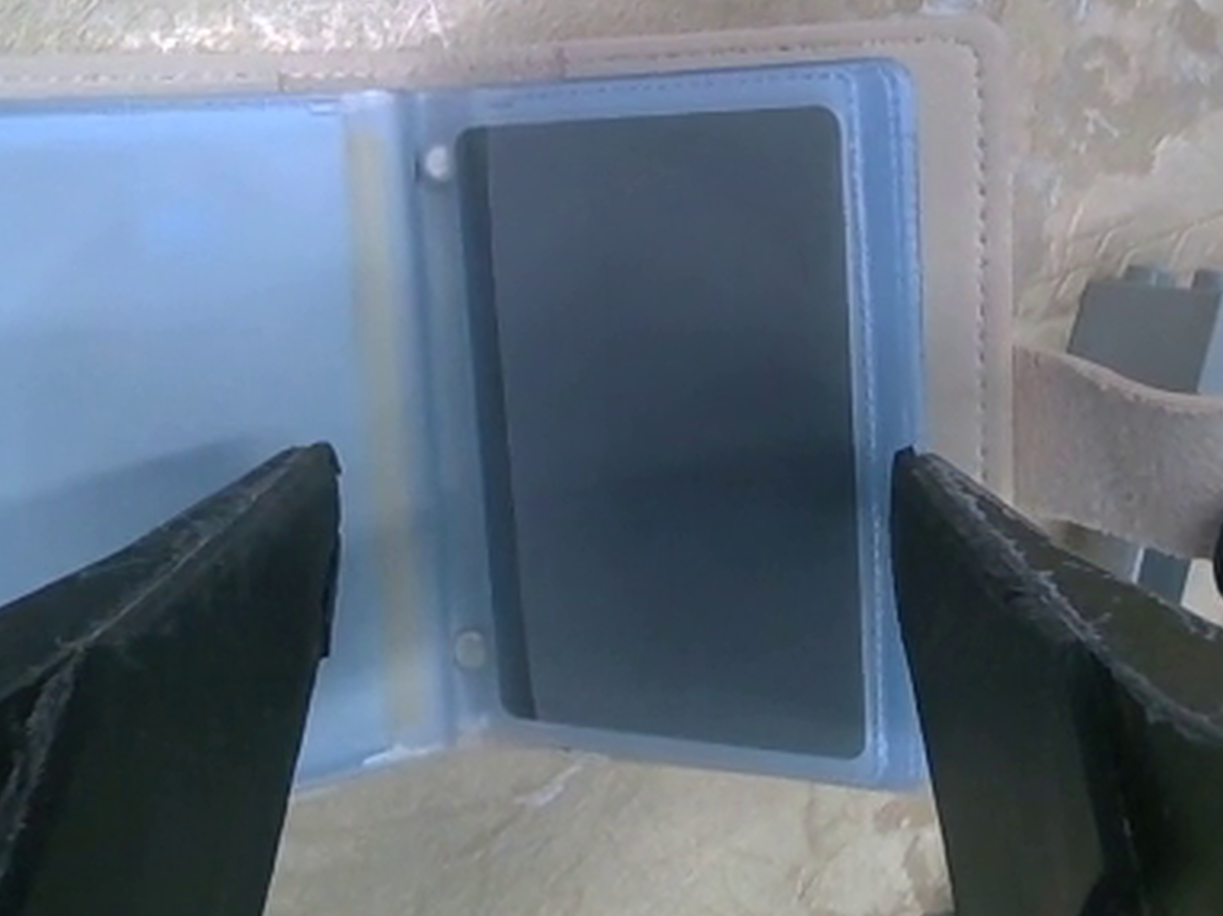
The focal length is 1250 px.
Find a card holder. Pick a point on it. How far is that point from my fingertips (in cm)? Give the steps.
Where the fingertips would meet: pixel (609, 481), depth ~ 14.8 cm
Card holder: pixel (589, 320), depth ~ 16.4 cm
Ahead = object depth - fingertip depth = 16.4 - 14.8 = 1.6 cm
Right of the fingertips ~ -0.4 cm
Down from the fingertips ~ -1.8 cm
Straight-line distance = sqrt(ahead**2 + right**2 + down**2) = sqrt(1.6**2 + (-0.4)**2 + (-1.8)**2) = 2.4 cm
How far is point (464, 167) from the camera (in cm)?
17.1
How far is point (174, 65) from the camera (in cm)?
16.3
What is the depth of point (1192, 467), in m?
0.129
